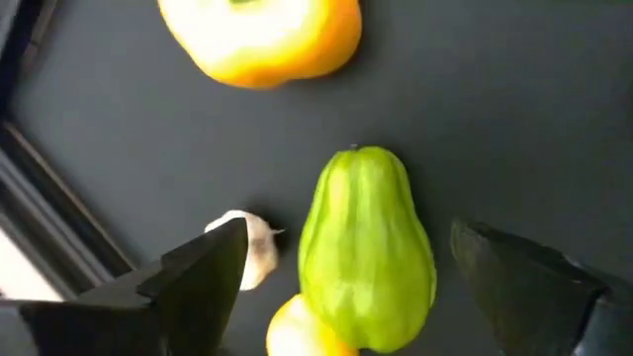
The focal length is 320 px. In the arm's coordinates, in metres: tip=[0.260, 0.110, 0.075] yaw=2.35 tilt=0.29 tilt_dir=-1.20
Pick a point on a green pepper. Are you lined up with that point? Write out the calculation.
Green pepper: at (366, 246)
Where the gripper would land: (364, 203)
Error right in the image ≈ 0.002 m
Error up in the image ≈ -0.019 m
Image right, in the arm's axes = (cos(yaw), sin(yaw)) = (cos(2.35), sin(2.35)) = (-0.703, 0.711)
Image up, in the arm's axes = (-sin(yaw), cos(yaw)) = (-0.711, -0.703)
Move = error right * image right + error up * image up = 0.002 * (-0.703, 0.711) + (-0.019) * (-0.711, -0.703) = (0.012, 0.015) m
Target = tip + move = (0.260, 0.110) + (0.012, 0.015) = (0.272, 0.125) m
Distance to move = sqrt(0.012^2 + 0.015^2) = 0.019 m
Lined up (within 0.02 m)? 0.019 < 0.02, so yes
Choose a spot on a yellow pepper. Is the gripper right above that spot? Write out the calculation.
Yellow pepper: at (263, 36)
Where the gripper would land: (364, 203)
Error right in the image ≈ -0.033 m
Error up in the image ≈ 0.068 m
Image right, in the arm's axes = (cos(yaw), sin(yaw)) = (cos(2.35), sin(2.35)) = (-0.703, 0.711)
Image up, in the arm's axes = (-sin(yaw), cos(yaw)) = (-0.711, -0.703)
Move = error right * image right + error up * image up = -0.033 * (-0.703, 0.711) + 0.068 * (-0.711, -0.703) = (-0.025, -0.071) m
Target = tip + move = (0.260, 0.110) + (-0.025, -0.071) = (0.235, 0.039) m
Distance to move = sqrt((-0.025)^2 + (-0.071)^2) = 0.075 m
Lined up (within 0.02 m)? 0.075 >= 0.02, so no
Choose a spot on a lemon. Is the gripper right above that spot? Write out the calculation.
Lemon: at (296, 331)
Where the gripper would land: (364, 203)
Error right in the image ≈ -0.037 m
Error up in the image ≈ -0.083 m
Image right, in the arm's axes = (cos(yaw), sin(yaw)) = (cos(2.35), sin(2.35)) = (-0.703, 0.711)
Image up, in the arm's axes = (-sin(yaw), cos(yaw)) = (-0.711, -0.703)
Move = error right * image right + error up * image up = -0.037 * (-0.703, 0.711) + (-0.083) * (-0.711, -0.703) = (0.085, 0.032) m
Target = tip + move = (0.260, 0.110) + (0.085, 0.032) = (0.345, 0.142) m
Distance to move = sqrt(0.085^2 + 0.032^2) = 0.091 m
Lined up (within 0.02 m)? 0.091 >= 0.02, so no
